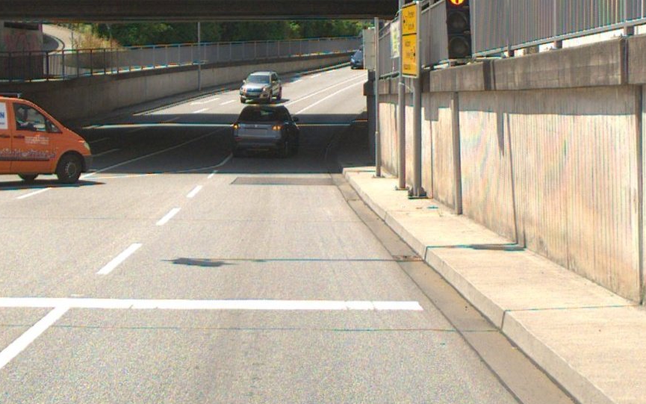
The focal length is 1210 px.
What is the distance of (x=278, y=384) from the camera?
283 inches

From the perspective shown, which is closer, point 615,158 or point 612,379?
point 612,379

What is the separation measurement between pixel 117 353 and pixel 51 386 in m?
1.00

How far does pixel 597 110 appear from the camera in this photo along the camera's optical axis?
10441 mm

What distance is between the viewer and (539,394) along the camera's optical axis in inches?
274

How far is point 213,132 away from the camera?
50.6 meters

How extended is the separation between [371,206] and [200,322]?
12.3 meters

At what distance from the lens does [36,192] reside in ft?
80.0

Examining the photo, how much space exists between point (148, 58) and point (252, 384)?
64477 millimetres

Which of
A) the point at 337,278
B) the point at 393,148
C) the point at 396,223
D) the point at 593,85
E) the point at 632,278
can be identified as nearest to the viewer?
the point at 632,278

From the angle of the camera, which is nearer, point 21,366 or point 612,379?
point 612,379

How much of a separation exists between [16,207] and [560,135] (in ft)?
38.9

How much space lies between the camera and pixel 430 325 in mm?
9299

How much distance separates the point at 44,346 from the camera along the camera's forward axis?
27.1ft

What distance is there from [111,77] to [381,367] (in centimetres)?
5692

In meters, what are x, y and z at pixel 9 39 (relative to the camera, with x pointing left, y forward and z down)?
(15.33, 58.42, -7.54)

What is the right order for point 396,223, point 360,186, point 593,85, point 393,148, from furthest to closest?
point 393,148, point 360,186, point 396,223, point 593,85

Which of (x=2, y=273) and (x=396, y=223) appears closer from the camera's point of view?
(x=2, y=273)

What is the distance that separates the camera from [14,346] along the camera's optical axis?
8230 millimetres

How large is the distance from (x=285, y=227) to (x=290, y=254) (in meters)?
3.50

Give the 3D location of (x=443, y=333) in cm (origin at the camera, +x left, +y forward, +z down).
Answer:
(-87, 887, 91)

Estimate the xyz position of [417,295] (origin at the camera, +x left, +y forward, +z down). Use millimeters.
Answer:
(-842, 10914, 799)

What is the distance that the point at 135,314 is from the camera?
9.71 m
